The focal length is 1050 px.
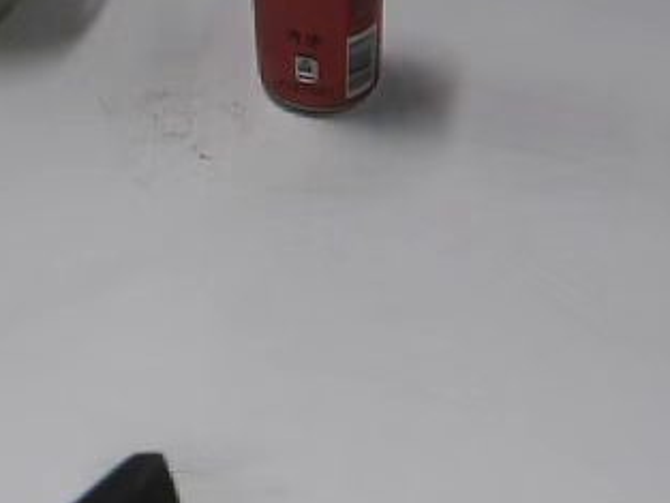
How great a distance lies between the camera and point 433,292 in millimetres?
422

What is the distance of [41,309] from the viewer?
423 millimetres

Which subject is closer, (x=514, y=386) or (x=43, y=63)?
(x=514, y=386)

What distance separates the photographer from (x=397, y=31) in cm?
53.7

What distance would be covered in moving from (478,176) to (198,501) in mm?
191

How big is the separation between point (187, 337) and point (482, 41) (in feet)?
0.73

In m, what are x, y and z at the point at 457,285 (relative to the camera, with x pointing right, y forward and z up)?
(0.049, 0.423, -0.014)

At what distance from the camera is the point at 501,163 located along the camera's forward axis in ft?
1.54

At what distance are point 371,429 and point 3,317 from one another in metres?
0.15

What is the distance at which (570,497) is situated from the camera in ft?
1.17

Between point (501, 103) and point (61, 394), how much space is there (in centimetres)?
23.8

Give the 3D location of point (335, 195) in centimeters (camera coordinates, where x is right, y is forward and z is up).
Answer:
(0.0, 46.1, 2.4)

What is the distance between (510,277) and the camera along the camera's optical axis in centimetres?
42.5

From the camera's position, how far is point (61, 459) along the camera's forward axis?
37.7 cm

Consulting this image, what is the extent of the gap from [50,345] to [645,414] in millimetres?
224

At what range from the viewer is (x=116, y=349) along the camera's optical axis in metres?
0.41

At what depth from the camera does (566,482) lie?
1.181ft

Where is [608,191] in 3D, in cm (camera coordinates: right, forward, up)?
(12.1, 45.6, 2.7)

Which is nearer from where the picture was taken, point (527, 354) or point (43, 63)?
point (527, 354)
